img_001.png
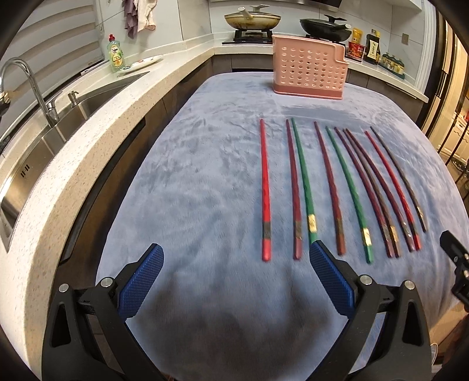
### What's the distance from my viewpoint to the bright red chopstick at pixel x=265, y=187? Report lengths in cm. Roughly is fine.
About 21 centimeters from the camera.

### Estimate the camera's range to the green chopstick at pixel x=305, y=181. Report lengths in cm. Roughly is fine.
Looks like 21 centimeters.

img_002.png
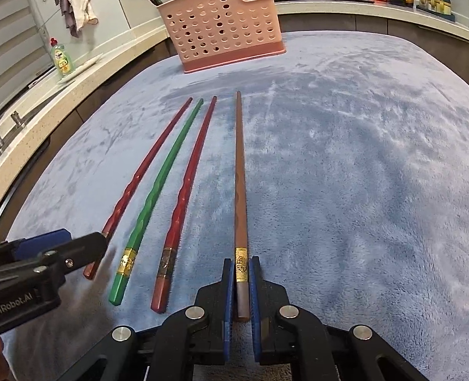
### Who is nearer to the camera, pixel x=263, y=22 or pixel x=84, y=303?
Pixel x=84, y=303 is closer.

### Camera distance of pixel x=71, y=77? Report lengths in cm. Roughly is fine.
That's 59 centimeters.

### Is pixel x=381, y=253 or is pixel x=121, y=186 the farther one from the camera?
That's pixel x=121, y=186.

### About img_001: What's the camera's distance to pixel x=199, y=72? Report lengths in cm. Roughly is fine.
The depth is 55 centimeters.

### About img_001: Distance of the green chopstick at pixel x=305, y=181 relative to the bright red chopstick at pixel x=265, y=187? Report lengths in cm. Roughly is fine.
My estimate is 5 centimeters.

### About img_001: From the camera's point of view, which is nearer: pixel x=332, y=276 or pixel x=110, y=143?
Looks like pixel x=332, y=276.

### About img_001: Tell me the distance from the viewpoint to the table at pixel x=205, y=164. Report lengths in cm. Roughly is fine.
It's 24 centimeters away.

